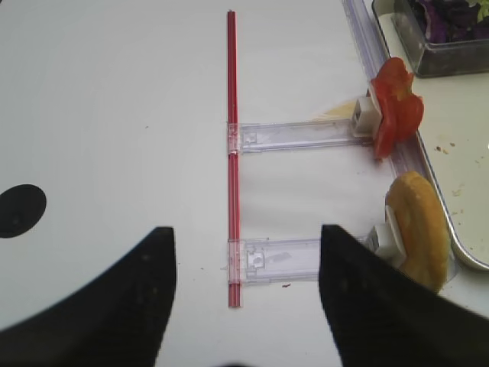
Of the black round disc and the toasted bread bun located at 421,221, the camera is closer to the toasted bread bun.
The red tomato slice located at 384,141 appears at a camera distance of 0.346 meters.
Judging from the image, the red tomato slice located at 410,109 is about 0.040 meters long.
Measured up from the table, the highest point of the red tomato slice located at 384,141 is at 0.051 meters.
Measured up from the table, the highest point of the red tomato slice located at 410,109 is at 0.056 meters.
